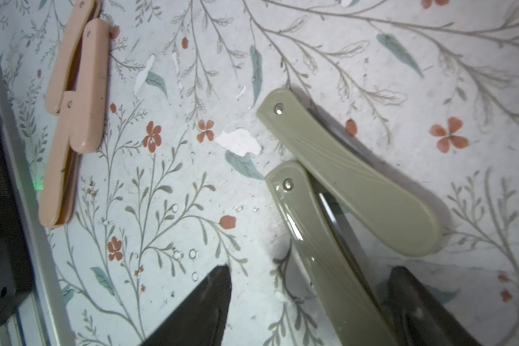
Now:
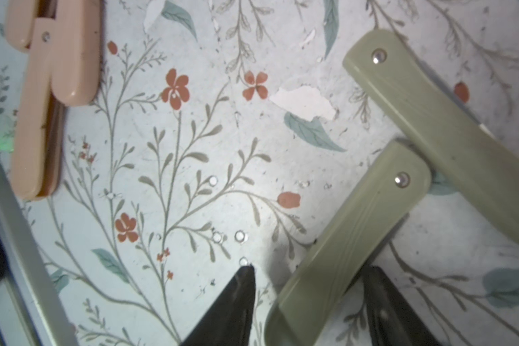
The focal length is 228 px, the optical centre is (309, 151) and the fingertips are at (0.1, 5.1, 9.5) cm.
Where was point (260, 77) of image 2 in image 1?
[208, 124]
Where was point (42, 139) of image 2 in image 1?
[61, 179]
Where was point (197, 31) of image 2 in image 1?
[168, 91]
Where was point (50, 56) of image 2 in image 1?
[71, 117]
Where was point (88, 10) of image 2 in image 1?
[97, 83]
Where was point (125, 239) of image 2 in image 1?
[113, 258]
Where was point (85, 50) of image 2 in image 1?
[93, 112]
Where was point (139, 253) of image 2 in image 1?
[122, 270]
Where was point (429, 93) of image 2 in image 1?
[315, 134]
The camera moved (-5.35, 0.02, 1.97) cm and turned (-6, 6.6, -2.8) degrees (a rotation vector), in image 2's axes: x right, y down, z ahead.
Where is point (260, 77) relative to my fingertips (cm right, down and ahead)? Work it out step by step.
Match in image 1: (208, 124)
Lens distortion: small
Corrected for the turn = (208, 124) rotated by (6, -6.6, 2.8) degrees = (174, 91)
Disparity in x = 174 - 260 = -86 px
Pixels from centre = 174 - 309 = -135 px
Depth = (focal length × move right - pixels from centre × move ahead) / disparity = (228 × (-5.35) - (-135) × 1.97) / (-86) = (-1219.8 - (-265.95)) / (-86) = -953.85 / (-86) = 11.1 cm
Right of the camera ≈ -2.4 cm
Down from the camera ≈ -3.4 cm
From the fingertips = (right, down, depth) - fingertips = (-2.4, -3.4, 11.1) - (0.1, 5.1, 9.5) = (-2.5, -8.5, 1.6) cm
Between the fingers? no
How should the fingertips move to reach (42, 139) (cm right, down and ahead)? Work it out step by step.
Match in image 1: (61, 179)
Lens distortion: small
Corrected for the turn = (61, 179) rotated by (6, -6.6, 2.8) degrees = (-4, 143)
Disparity in x = -4 - 42 = -46 px
Pixels from centre = -4 - 309 = -313 px
Depth = (focal length × move right - pixels from centre × move ahead) / disparity = (228 × (-5.35) - (-313) × 1.97) / (-46) = (-1219.8 - (-616.61)) / (-46) = -603.19 / (-46) = 13.1 cm
Right of the camera = (x - centre x) × depth / focal length = (42 - 309) × 13.1 / 228 = -15.3 cm
Down from the camera = (y - centre y) × depth / focal length = (139 - 151) × 13.1 / 228 = -0.7 cm
From the fingertips = (right, down, depth) - fingertips = (-15.3, -0.7, 13.1) - (0.1, 5.1, 9.5) = (-15.4, -5.8, 3.6) cm
Between the fingers? no
